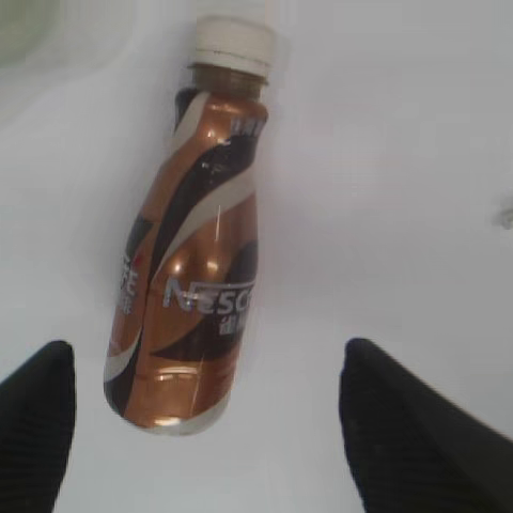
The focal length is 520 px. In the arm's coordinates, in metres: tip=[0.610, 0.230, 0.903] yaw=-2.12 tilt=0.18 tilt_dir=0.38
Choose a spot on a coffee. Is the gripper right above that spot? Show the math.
Coffee: pixel (188, 229)
Spot straight below the gripper: (237, 263)
Error right in the image ≈ -0.019 m
Error up in the image ≈ 0.013 m
Image right, in the arm's axes = (cos(yaw), sin(yaw)) = (cos(-2.12), sin(-2.12)) = (-0.522, -0.853)
Image up, in the arm's axes = (-sin(yaw), cos(yaw)) = (0.853, -0.522)
Move = error right * image right + error up * image up = -0.019 * (-0.522, -0.853) + 0.013 * (0.853, -0.522) = (0.021, 0.009) m
Target = tip + move = (0.610, 0.230) + (0.021, 0.009) = (0.631, 0.239) m
Distance to move = sqrt(0.021^2 + 0.009^2) = 0.023 m
Lined up (within 0.02 m)? 0.023 >= 0.02, so no
